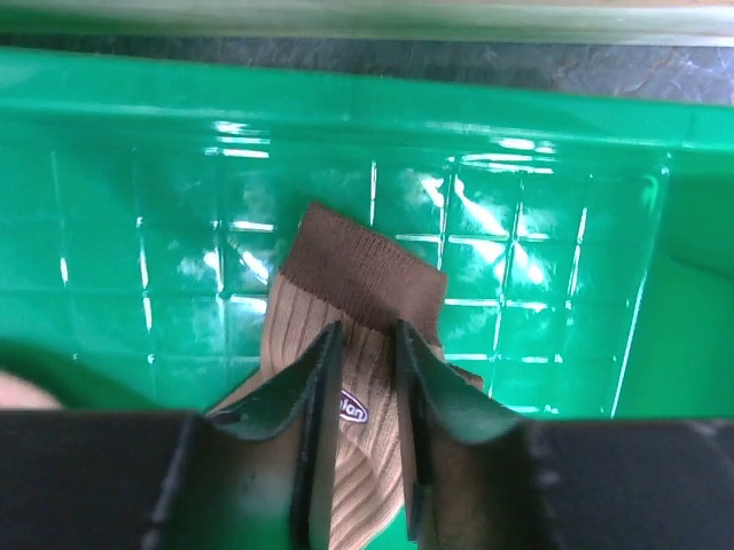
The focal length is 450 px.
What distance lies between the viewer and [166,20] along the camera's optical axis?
142 mm

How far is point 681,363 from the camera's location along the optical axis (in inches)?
6.67

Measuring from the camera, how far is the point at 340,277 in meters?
0.15

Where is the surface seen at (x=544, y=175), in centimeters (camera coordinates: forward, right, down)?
(16.9, 6.5, -3.8)

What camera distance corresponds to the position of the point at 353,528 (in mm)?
170

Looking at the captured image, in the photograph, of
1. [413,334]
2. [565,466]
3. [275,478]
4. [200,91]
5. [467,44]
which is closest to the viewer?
[565,466]

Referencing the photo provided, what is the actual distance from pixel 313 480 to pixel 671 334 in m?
0.15

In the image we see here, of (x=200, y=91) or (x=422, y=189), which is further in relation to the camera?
(x=422, y=189)

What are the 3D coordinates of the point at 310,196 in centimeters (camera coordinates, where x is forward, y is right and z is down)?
(16.2, -2.3, -2.9)

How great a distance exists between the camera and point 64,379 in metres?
0.17

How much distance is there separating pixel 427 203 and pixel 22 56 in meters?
0.12

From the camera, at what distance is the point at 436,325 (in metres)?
0.17

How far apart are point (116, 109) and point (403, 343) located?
0.301 ft

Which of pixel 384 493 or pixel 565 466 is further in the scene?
pixel 384 493

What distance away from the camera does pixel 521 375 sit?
19.2 centimetres

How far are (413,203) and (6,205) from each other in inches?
5.56

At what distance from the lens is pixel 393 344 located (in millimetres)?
154

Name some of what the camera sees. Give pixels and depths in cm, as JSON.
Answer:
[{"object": "brown cuff", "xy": [361, 269], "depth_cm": 15.5}, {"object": "green tray", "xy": [138, 172], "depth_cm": 15.3}]
